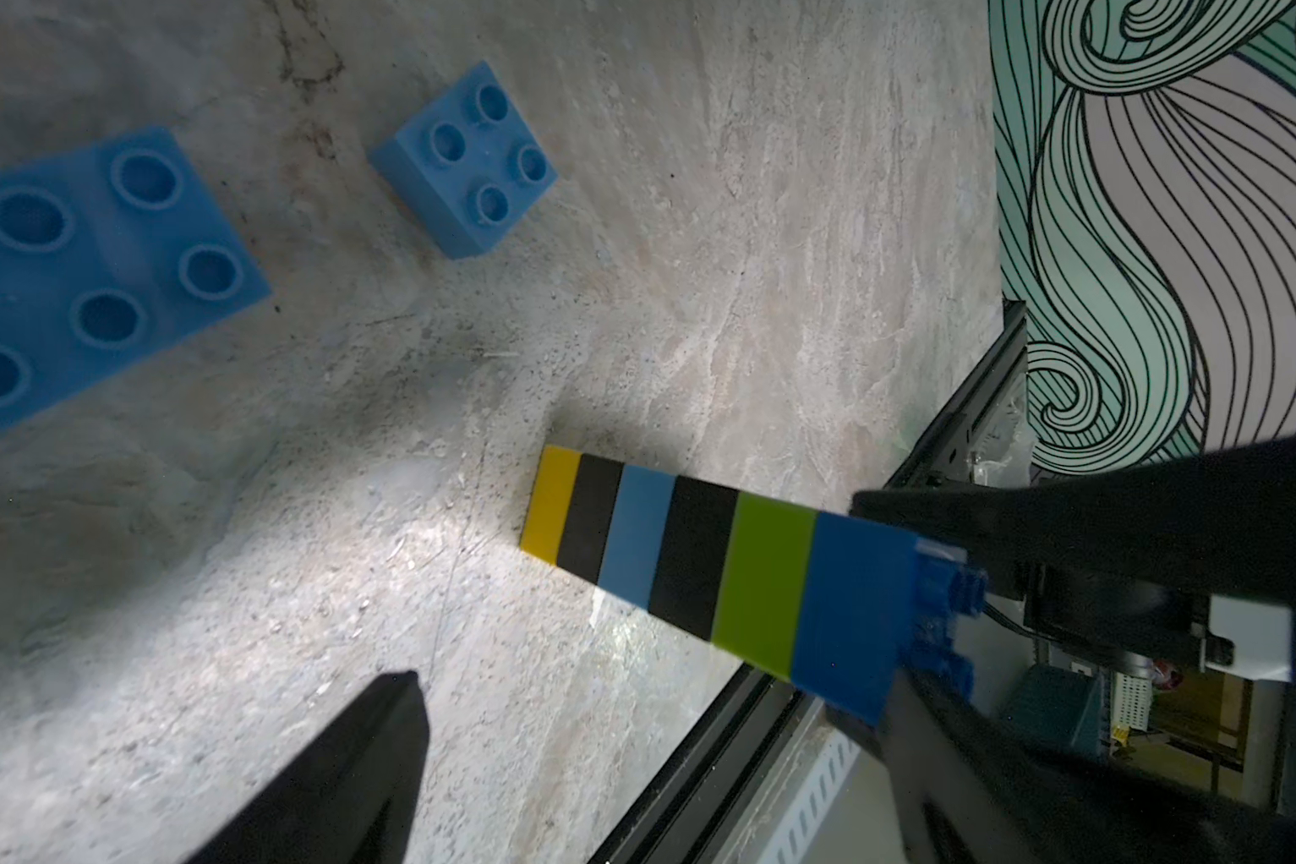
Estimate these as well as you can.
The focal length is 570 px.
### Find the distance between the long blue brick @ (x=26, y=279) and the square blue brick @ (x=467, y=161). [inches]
around 3.1 inches

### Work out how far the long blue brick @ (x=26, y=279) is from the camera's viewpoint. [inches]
around 3.6 inches

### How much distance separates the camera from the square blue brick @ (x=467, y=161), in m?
around 0.138 metres

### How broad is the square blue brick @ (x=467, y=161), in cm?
around 3.6 centimetres

